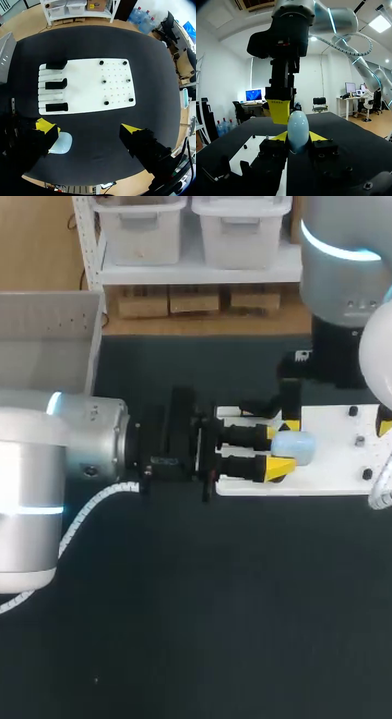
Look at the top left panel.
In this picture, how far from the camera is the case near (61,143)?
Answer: 10.4 centimetres or so.
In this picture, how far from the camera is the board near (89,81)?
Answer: 23.9 centimetres or so.
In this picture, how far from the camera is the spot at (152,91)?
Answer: 28.0 centimetres or so.
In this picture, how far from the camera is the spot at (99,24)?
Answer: 112.7 centimetres or so.
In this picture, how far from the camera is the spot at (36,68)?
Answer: 22.2 centimetres or so.
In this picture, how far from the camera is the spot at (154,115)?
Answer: 27.5 centimetres or so.
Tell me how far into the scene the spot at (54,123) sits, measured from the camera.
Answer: It's about 22.1 centimetres away.
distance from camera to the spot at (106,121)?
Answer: That's 24.5 centimetres.
